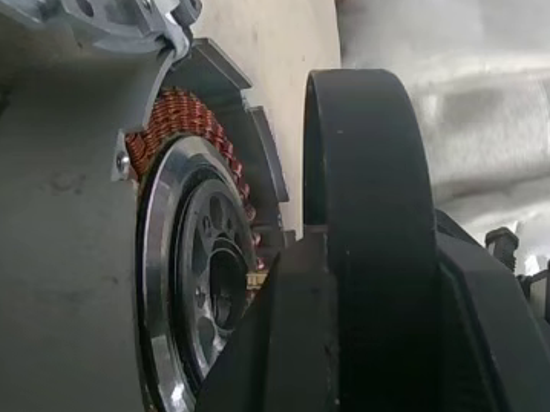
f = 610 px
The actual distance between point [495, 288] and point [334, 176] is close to 28 mm.
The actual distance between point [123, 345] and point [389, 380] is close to 38 mm.
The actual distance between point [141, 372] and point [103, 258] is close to 18 mm.
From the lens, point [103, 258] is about 92 mm away.
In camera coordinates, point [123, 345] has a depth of 88 mm.
